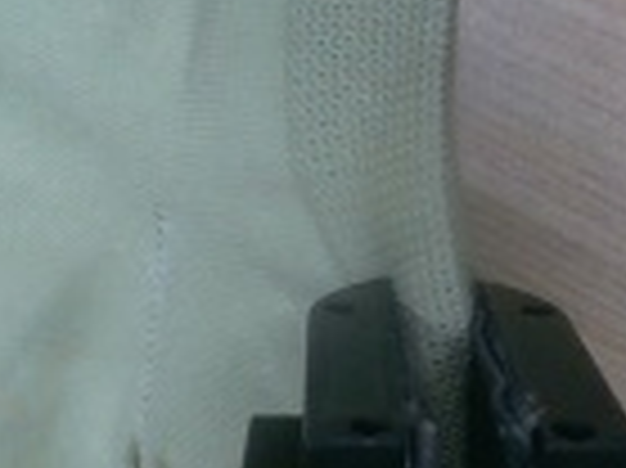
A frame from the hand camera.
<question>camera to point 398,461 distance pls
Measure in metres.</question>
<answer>approx. 0.075 meters</answer>
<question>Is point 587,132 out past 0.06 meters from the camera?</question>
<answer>yes</answer>
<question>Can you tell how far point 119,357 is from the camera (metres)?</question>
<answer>approx. 0.136 meters</answer>
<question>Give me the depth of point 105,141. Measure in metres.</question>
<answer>approx. 0.145 meters</answer>
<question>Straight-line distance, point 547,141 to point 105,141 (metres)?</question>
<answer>approx. 0.065 meters</answer>
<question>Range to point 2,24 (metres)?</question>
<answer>approx. 0.150 meters</answer>
